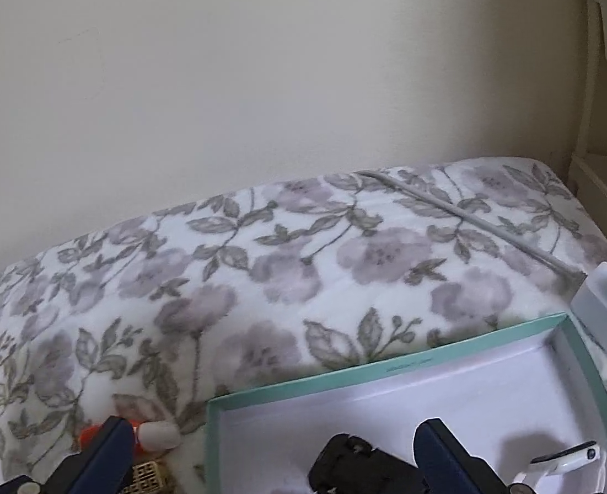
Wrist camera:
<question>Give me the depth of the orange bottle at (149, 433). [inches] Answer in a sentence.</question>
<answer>Seen from the camera, the orange bottle at (149, 433) lies at a depth of 6.6in.</answer>
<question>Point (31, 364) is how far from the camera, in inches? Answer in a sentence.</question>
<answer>In camera coordinates, point (31, 364) has a depth of 9.5in.</answer>
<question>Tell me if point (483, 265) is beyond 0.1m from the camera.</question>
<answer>yes</answer>
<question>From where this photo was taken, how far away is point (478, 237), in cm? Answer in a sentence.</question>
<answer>Point (478, 237) appears at a camera distance of 26.1cm.</answer>
